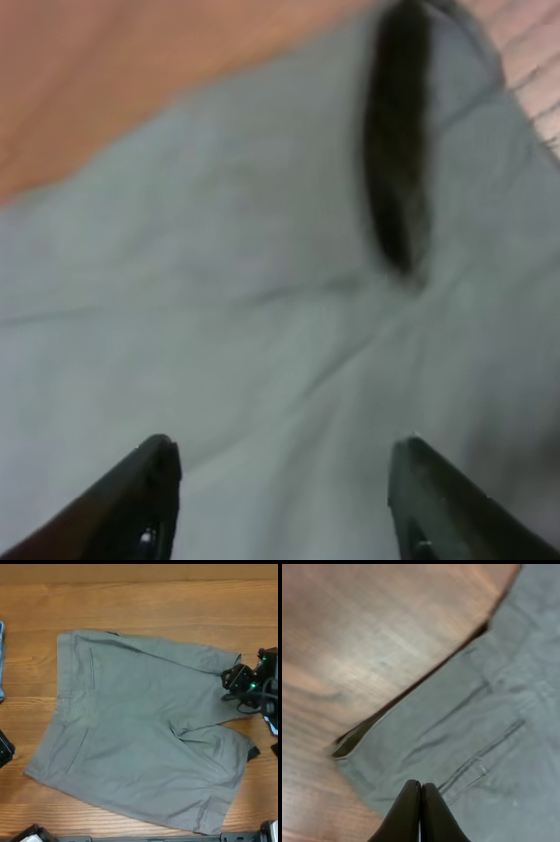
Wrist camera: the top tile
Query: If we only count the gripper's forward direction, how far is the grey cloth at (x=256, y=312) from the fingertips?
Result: about 10.3 cm
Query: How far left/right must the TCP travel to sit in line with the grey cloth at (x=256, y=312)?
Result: left: 1.1 cm
